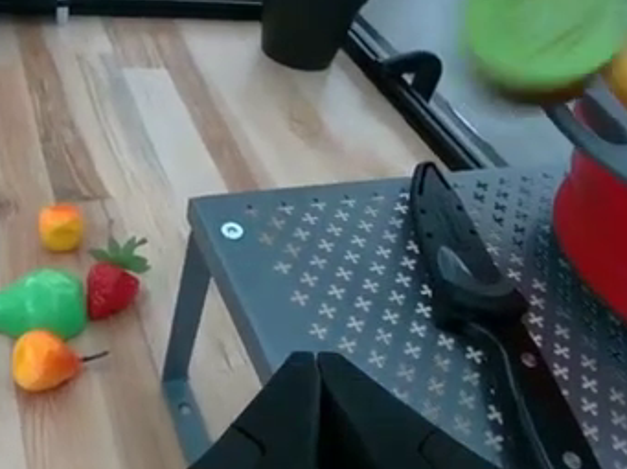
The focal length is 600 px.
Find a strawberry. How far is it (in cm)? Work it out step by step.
Pixel: (114, 284)
Edges: (117, 241), (117, 311)
Span in pixels = 311 − 241 = 70 px
True span ≈ 4.3 cm
Depth = focal length × true span / span in pixels = 600 × 4.3 / 70 = 36.9 cm
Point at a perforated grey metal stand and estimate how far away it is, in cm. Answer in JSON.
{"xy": [315, 269], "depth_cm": 23.6}
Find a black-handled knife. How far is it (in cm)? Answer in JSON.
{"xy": [477, 302], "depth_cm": 21.8}
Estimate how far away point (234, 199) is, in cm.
25.4
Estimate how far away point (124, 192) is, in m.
0.449
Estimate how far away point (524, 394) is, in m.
0.196
